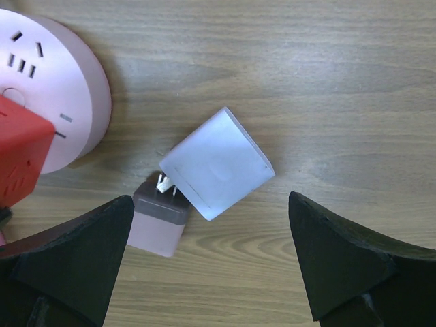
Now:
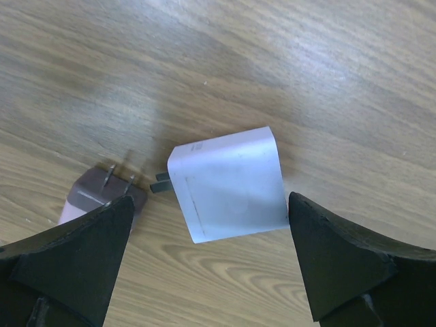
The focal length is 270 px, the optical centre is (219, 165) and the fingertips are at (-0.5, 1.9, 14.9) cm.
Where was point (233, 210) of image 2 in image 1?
[222, 179]
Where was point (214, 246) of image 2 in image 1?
[239, 227]
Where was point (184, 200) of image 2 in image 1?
[182, 186]
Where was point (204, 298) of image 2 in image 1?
[250, 281]
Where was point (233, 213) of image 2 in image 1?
[223, 181]
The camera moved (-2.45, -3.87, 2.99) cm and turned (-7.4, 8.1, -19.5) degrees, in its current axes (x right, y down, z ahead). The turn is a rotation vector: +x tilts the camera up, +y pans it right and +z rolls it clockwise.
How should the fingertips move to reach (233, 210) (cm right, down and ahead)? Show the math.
In image 1: (222, 179)
Lens distortion: small
Corrected for the turn = (222, 179) rotated by (7.4, -8.1, 19.5) degrees = (185, 138)
Shift in y = 138 - 210 = -72 px
Pixels from centre = 138 - 165 = -27 px
Depth = (focal length * move down - pixels from centre * move ahead) / shift = (270 * (-3.87) - (-27) * 2.99) / (-72) = (-1044.9 - (-80.73)) / (-72) = -964.17 / (-72) = 13.4 cm
Right of the camera = (x - centre x) * depth / focal length = (233 - 219) * 13.4 / 270 = 0.7 cm
Down from the camera = (y - centre y) * depth / focal length = (210 - 165) * 13.4 / 270 = 2.2 cm
Offset = (right, down, depth) - fingertips = (0.7, 2.2, 13.4) - (-0.5, 1.9, 14.9) = (1.2, 0.3, -1.5) cm
Is that point where the fingertips would close? maybe
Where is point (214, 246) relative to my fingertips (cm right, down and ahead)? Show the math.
In image 1: (239, 227)
Lens distortion: small
Corrected for the turn = (239, 227) rotated by (7.4, -8.1, 19.5) degrees = (186, 189)
Shift in y = 189 - 246 = -57 px
Pixels from centre = 189 - 165 = 24 px
Depth = (focal length * move down - pixels from centre * move ahead) / shift = (270 * (-3.87) - 24 * 2.99) / (-57) = (-1044.9 - 71.76) / (-57) = -1116.66 / (-57) = 19.6 cm
Right of the camera = (x - centre x) * depth / focal length = (214 - 219) * 19.6 / 270 = -0.4 cm
Down from the camera = (y - centre y) * depth / focal length = (246 - 165) * 19.6 / 270 = 5.9 cm
Offset = (right, down, depth) - fingertips = (-0.4, 5.9, 19.6) - (-0.5, 1.9, 14.9) = (0.1, 4.0, 4.7) cm
Is that point where the fingertips would close? no
